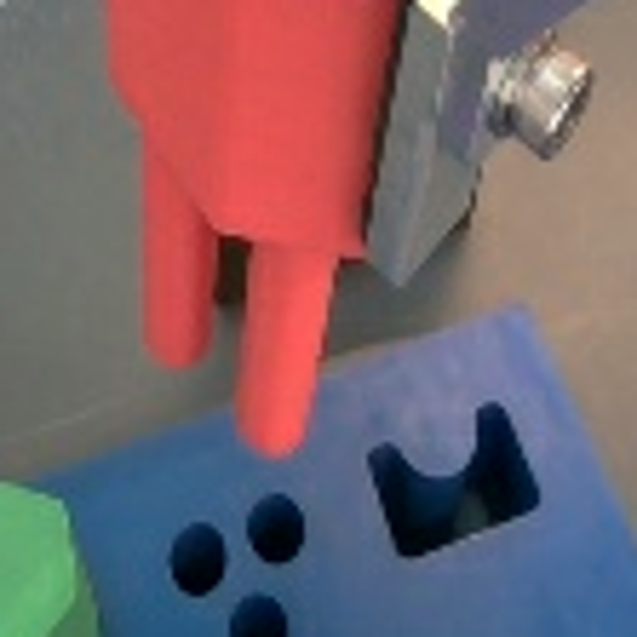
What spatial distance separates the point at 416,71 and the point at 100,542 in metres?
0.215

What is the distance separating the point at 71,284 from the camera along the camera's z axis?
15.56 inches

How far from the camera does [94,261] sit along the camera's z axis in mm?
402

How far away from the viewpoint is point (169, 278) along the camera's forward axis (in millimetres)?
189

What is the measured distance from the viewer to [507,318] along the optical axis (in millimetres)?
337

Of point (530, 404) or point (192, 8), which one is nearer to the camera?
point (192, 8)

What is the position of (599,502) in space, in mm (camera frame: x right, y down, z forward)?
(90, 44, 307)

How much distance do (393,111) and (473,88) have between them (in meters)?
0.011

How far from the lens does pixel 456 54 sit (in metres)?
0.108

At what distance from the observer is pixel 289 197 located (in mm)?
132

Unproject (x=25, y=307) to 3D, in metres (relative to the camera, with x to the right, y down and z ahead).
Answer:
(-0.131, -0.004, 0.389)

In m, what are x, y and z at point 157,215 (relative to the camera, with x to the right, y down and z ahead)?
(-0.033, -0.016, 0.181)

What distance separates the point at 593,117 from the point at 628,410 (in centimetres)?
12.3

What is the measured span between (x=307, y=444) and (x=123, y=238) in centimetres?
14.2

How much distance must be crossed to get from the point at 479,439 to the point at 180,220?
184mm

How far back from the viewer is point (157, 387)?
37.5cm

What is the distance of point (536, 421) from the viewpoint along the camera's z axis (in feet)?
1.046

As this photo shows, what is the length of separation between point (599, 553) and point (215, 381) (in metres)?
0.157

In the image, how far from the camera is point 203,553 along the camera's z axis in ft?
1.017
